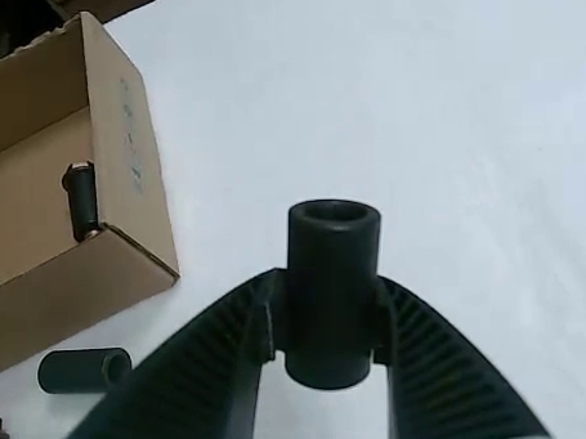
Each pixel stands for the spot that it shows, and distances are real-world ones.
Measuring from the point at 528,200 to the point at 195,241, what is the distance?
0.509ft

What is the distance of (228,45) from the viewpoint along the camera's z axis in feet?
1.154

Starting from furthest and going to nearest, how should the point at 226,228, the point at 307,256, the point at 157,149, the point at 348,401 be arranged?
the point at 157,149
the point at 226,228
the point at 348,401
the point at 307,256

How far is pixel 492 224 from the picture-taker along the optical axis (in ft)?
0.753

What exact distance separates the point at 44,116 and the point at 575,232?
12.15 inches

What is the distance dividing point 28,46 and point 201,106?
0.323 feet

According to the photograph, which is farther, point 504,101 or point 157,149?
point 157,149

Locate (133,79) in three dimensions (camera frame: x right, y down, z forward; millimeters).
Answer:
(-92, -81, 344)

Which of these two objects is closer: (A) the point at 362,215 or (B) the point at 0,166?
(A) the point at 362,215

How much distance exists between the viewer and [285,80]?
0.320 meters

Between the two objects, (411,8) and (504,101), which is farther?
(411,8)

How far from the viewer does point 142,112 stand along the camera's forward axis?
1.084 feet

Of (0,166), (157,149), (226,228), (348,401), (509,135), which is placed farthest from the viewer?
(0,166)

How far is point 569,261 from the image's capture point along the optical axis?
21.0cm

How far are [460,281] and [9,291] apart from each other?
0.595 feet

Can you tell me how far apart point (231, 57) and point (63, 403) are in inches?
7.99

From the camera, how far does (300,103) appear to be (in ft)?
1.004

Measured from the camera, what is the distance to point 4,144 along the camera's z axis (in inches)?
14.89

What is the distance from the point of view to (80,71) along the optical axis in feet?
1.153

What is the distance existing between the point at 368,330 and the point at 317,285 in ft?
0.054

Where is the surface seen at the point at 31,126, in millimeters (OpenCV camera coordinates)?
(-159, -57, 373)

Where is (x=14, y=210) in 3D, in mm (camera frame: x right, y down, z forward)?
(-157, -5, 348)

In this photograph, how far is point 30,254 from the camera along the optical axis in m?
0.323
